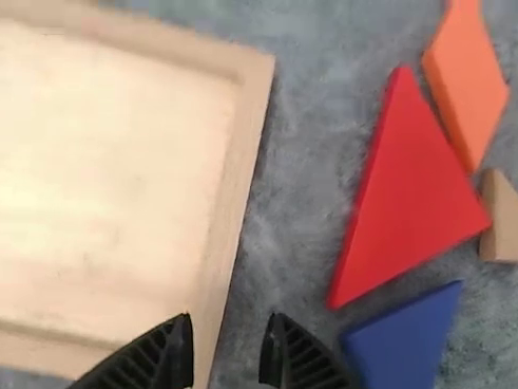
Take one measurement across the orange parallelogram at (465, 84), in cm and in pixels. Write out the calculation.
Actual size: about 2.9 cm
Opposite edges: (432, 95), (502, 73)
Apparent size = sqrt((502 - 432)^2 + (95 - 73)^2) = 73 px
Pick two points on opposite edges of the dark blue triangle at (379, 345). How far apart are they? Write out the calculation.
Actual size: about 3.5 cm
Opposite edges: (339, 334), (439, 363)
Apparent size = sqrt((439 - 339)^2 + (363 - 334)^2) = 104 px
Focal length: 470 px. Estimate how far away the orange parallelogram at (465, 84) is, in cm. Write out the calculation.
Depth = focal length * actual size / apparent size = 470 * 2.9 / 73 = 18.7 cm
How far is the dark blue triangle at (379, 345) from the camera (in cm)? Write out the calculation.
Depth = focal length * actual size / apparent size = 470 * 3.5 / 104 = 15.8 cm
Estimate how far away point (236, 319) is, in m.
0.164
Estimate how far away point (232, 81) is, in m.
0.173
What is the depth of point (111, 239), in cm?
16.1
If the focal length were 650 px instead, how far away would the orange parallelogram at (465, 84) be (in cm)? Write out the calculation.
Depth = focal length * actual size / apparent size = 650 * 2.9 / 73 = 25.8 cm
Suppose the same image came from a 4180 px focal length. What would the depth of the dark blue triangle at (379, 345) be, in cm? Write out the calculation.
Depth = focal length * actual size / apparent size = 4180 * 3.5 / 104 = 140.7 cm
